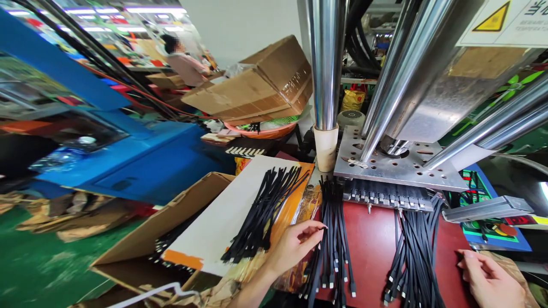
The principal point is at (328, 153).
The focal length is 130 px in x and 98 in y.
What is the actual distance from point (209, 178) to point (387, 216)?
80.2 centimetres

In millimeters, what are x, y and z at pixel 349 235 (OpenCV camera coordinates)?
(54, 278, 342)

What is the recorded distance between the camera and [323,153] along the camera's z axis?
38.9cm

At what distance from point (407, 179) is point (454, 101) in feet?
0.645

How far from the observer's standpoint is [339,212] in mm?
382

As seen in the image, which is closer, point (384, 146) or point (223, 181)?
point (384, 146)

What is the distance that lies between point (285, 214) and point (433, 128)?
0.426 m

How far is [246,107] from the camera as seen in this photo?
46.7 centimetres

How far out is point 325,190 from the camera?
1.428 ft

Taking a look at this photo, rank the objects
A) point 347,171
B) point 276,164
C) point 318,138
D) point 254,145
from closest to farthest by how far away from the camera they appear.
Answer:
point 347,171
point 318,138
point 276,164
point 254,145

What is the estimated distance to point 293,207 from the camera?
1.268 ft

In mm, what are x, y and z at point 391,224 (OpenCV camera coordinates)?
(172, 257, 365)

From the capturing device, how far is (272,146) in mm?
634

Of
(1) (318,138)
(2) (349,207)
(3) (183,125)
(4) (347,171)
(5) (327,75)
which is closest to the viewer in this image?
(5) (327,75)

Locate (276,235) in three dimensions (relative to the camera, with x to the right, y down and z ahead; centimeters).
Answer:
(-13.0, 26.9, 33.2)

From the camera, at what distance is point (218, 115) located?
0.554 meters

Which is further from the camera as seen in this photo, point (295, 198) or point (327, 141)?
point (295, 198)

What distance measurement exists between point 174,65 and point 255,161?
2.147 m

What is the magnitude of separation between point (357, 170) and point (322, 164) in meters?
0.162

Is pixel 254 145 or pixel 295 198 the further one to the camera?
pixel 254 145

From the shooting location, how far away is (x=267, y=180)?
0.452m

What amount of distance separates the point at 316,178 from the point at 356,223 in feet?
0.699

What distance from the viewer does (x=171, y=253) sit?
305 millimetres
